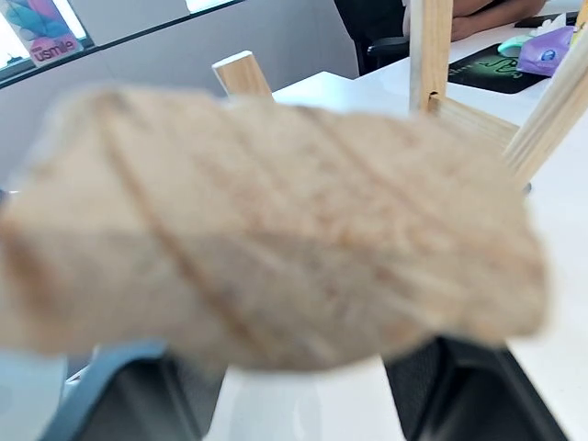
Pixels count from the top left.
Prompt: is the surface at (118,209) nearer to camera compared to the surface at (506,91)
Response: yes

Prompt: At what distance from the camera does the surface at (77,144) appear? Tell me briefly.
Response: About 2.5 inches.

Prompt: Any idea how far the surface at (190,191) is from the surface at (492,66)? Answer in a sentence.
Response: They're about 33.8 inches apart.

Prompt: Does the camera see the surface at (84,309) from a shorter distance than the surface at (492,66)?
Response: yes

